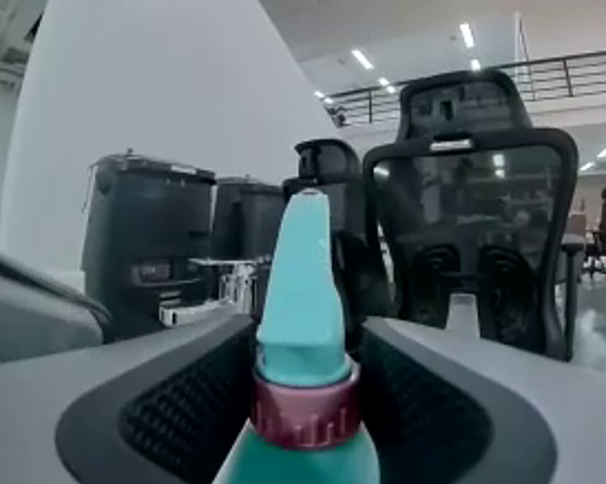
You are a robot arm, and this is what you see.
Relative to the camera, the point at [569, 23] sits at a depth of 363.1 centimetres.
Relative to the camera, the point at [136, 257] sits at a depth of 137.0 centimetres.
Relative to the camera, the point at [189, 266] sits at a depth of 158.1 centimetres.
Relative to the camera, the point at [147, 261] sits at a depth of 140.9 centimetres.
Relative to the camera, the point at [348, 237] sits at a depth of 127.6 centimetres.
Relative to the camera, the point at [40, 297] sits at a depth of 9.3 centimetres.
